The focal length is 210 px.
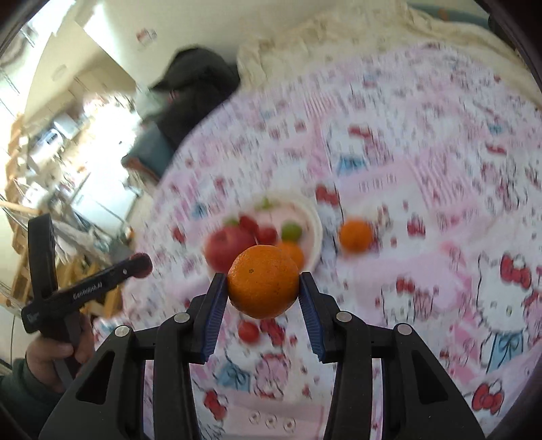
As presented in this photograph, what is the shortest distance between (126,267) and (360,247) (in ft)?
0.896

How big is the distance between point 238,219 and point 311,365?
0.269m

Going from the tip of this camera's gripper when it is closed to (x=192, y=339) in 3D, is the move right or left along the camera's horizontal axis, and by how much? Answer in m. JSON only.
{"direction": "left", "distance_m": 0.027}

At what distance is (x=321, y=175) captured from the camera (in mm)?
323

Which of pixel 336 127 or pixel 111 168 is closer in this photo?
pixel 336 127

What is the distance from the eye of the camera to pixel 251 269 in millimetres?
113

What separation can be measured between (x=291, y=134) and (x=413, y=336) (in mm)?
470

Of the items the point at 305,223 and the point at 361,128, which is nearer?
the point at 305,223

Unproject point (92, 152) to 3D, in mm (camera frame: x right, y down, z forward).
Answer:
(-2207, -942, 1928)

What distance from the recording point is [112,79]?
1855 millimetres

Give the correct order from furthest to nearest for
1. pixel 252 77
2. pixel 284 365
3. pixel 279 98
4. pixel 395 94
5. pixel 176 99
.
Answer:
1. pixel 252 77
2. pixel 176 99
3. pixel 279 98
4. pixel 395 94
5. pixel 284 365

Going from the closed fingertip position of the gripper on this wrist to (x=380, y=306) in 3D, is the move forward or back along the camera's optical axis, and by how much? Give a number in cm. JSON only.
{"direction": "forward", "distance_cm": 5.9}

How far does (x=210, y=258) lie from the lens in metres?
0.292

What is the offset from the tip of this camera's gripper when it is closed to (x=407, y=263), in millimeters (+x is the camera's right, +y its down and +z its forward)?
(166, 8, 67)

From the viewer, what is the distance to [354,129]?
1.133 ft

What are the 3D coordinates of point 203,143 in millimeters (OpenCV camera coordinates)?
(-183, -254, 594)

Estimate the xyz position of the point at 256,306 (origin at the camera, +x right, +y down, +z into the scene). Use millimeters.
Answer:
(-3, 44, 106)

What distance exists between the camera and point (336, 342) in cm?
6.4

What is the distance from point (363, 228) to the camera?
23.2 centimetres

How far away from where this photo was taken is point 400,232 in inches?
8.74

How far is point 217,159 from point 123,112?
299.9cm

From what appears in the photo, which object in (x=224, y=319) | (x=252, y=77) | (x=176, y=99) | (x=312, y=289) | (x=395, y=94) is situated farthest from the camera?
(x=252, y=77)

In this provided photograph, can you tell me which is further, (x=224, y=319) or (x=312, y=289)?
(x=224, y=319)

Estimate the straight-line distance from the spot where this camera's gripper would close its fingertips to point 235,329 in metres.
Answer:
0.189

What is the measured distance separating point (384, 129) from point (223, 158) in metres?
0.397

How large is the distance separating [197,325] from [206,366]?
0.232m

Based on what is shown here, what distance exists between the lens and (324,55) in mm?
719
